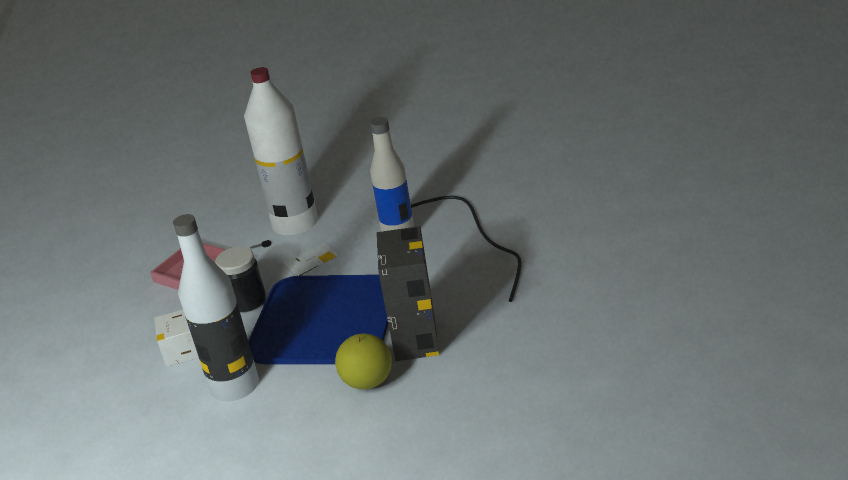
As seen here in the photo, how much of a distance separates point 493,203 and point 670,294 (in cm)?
41.4

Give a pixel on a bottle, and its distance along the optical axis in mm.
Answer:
(279,157), 1822 mm

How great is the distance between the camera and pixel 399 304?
1519mm

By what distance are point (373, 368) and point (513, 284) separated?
0.32 meters

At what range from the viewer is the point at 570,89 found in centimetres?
225.3

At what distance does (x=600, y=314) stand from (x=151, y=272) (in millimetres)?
788

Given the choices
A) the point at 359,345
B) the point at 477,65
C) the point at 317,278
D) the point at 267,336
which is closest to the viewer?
the point at 359,345

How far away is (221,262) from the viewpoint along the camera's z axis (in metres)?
1.70

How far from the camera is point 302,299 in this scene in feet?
5.70

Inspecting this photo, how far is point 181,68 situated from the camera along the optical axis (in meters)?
2.62

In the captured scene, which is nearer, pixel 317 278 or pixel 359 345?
pixel 359 345

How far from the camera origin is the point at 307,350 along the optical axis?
1624 mm

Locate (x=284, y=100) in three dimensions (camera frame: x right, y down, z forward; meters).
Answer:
(-0.242, -0.242, 1.802)

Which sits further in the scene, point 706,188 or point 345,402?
point 706,188

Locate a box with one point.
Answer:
(174, 338)

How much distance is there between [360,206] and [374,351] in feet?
1.71

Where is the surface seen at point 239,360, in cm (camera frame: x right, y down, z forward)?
(-27.1, 17.7, 152.3)

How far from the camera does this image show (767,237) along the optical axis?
5.638 feet

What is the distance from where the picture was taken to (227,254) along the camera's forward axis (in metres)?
1.71
